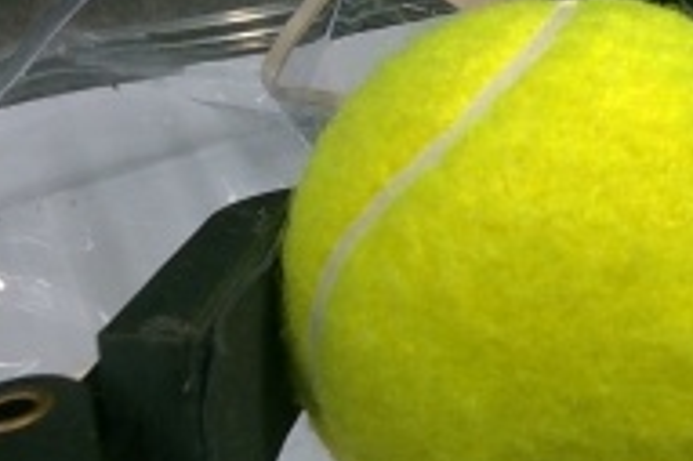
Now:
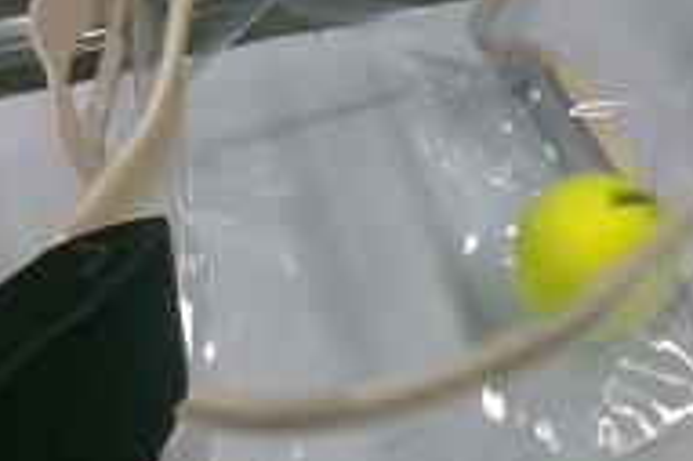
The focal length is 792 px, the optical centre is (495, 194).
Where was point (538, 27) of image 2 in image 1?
[326, 74]
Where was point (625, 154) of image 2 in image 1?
hidden
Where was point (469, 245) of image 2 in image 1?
hidden
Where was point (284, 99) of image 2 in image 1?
[77, 153]
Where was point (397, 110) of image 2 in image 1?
[196, 159]
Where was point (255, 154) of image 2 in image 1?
[44, 208]
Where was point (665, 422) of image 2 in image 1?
hidden
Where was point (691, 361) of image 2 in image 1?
hidden
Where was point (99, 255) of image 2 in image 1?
on the gripper
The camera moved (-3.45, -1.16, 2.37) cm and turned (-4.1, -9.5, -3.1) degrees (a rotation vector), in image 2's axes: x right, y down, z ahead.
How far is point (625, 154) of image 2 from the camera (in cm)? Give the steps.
Match in image 1: hidden, so can't triangulate
Depth ≈ 40.6 cm
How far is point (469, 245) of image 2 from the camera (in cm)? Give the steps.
Match in image 1: hidden, so can't triangulate
Depth ≈ 37.6 cm
